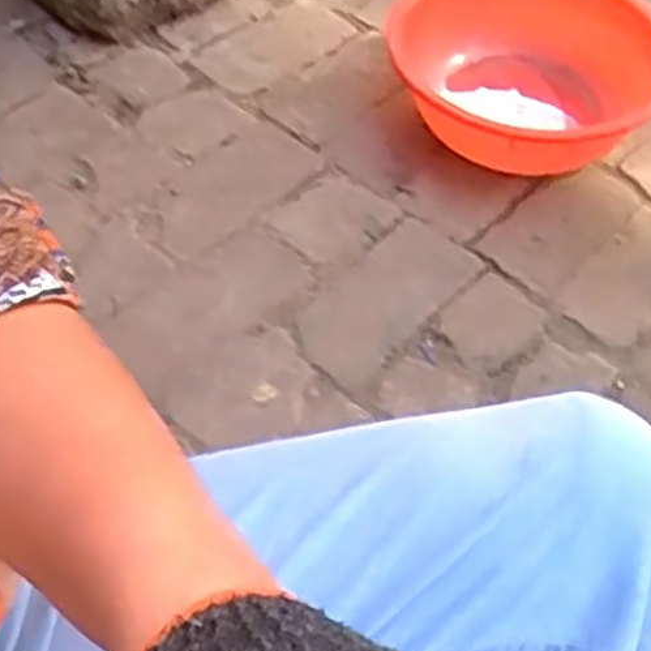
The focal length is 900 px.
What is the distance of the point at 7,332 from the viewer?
335mm

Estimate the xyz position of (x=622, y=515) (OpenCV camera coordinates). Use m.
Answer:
(0.135, 0.087, 0.401)

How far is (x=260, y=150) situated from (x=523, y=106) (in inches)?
15.12

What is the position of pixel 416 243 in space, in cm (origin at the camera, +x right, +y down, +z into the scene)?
(11.1, -9.9, 108.1)

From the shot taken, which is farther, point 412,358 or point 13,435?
point 412,358

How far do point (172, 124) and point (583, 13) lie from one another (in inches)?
22.86

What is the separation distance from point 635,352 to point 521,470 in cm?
63.6

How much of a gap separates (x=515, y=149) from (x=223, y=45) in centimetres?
48.1

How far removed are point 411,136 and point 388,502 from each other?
0.83 meters

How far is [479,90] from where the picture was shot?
4.255 ft

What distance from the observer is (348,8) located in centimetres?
140.4

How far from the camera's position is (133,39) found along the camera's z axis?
1.30 m

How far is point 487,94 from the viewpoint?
129.0 cm

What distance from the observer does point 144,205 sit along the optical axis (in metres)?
1.11

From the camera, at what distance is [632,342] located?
3.287ft

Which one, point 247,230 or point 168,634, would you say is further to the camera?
point 247,230

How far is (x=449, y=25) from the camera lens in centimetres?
138.9

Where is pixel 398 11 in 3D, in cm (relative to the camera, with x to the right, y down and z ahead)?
(11.5, -49.2, 140.2)

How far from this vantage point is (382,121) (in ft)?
3.95

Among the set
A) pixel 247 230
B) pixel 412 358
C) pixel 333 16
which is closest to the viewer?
pixel 412 358

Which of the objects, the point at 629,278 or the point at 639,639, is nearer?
the point at 639,639

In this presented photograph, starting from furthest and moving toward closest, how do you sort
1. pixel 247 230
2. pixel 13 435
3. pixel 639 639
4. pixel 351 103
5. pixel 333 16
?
pixel 333 16 > pixel 351 103 > pixel 247 230 > pixel 639 639 > pixel 13 435

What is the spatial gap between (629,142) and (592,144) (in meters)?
0.20
